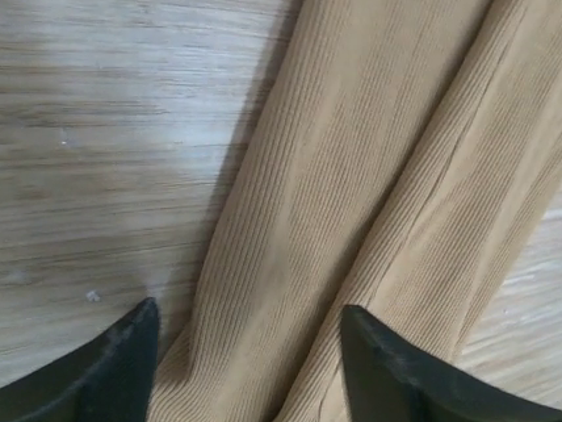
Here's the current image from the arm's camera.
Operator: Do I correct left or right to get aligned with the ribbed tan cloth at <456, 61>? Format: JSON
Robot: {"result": "right"}
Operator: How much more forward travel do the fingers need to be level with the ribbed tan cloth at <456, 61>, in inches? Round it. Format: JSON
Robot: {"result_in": 3}
